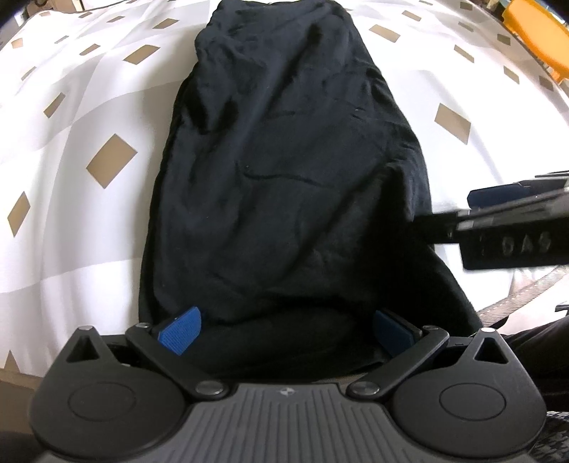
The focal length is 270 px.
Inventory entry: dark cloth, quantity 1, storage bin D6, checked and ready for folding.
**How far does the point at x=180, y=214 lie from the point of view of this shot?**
Approximately 162 mm

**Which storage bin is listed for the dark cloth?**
The dark cloth is listed in storage bin D6.

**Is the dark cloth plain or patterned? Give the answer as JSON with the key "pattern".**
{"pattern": "plain"}

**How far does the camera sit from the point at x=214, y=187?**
Approximately 171 mm

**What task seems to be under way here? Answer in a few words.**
Laying out or folding dark cloth

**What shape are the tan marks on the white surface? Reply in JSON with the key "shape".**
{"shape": "diamond"}

